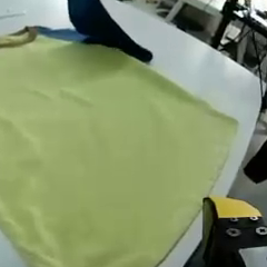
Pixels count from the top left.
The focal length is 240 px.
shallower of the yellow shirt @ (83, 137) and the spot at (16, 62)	yellow shirt @ (83, 137)
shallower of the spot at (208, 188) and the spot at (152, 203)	spot at (152, 203)
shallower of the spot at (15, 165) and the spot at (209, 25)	spot at (15, 165)
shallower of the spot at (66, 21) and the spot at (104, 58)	spot at (104, 58)
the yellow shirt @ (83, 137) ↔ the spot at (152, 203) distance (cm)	10.6
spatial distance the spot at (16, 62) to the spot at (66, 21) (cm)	25.1
